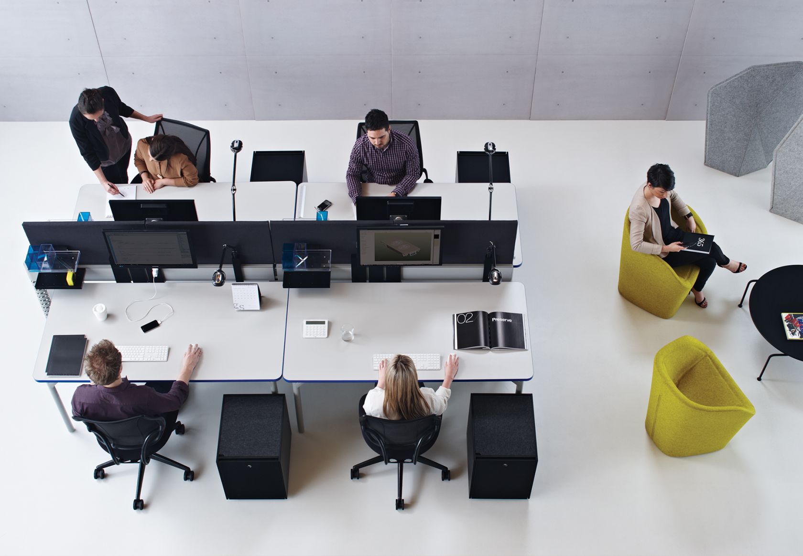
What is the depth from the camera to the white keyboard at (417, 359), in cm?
345.3
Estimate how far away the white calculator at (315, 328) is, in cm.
357.2
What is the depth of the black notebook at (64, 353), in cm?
346.5
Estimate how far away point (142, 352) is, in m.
3.469
